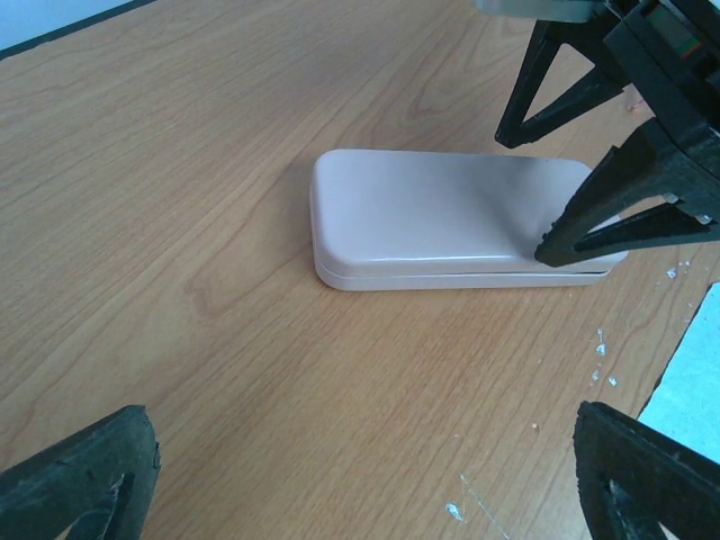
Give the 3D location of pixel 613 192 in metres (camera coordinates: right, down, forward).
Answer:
(0.092, -0.028, 0.156)

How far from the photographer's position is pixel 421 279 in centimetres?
21.2

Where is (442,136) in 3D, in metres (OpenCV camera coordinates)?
(0.057, -0.088, 0.288)

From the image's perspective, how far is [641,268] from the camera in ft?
0.85

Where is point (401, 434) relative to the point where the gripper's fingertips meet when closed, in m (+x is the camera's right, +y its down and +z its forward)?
(0.018, 0.035, 0.094)

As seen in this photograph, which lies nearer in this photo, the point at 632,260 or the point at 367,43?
the point at 632,260

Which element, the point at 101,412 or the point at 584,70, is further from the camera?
the point at 584,70

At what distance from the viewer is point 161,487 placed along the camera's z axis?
164 mm

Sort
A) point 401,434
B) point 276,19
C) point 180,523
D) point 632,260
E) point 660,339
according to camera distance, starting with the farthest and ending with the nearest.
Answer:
point 276,19 → point 632,260 → point 660,339 → point 401,434 → point 180,523

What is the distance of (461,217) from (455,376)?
0.249ft

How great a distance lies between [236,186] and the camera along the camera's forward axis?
0.24 meters

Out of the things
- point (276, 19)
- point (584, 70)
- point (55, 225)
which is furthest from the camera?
point (584, 70)

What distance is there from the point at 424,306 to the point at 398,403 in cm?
5.1

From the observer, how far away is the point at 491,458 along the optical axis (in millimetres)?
190

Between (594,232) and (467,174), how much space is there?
0.07 metres

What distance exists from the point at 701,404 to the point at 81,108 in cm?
36.9

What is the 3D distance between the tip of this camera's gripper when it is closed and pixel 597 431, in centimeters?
4.7

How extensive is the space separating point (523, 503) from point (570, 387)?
0.201ft

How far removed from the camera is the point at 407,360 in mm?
206

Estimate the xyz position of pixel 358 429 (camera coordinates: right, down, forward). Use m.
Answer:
(0.001, 0.067, 0.187)

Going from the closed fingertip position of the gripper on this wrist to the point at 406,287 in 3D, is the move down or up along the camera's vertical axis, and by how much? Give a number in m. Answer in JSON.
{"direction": "up", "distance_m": 0.027}

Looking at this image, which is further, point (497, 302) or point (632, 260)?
point (632, 260)

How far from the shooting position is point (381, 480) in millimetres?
178

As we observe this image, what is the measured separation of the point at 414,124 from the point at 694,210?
0.571 feet

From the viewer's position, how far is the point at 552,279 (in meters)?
0.23

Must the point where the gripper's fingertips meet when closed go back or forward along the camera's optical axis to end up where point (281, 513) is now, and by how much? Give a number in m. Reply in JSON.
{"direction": "forward", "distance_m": 0.071}

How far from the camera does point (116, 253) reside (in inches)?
8.17
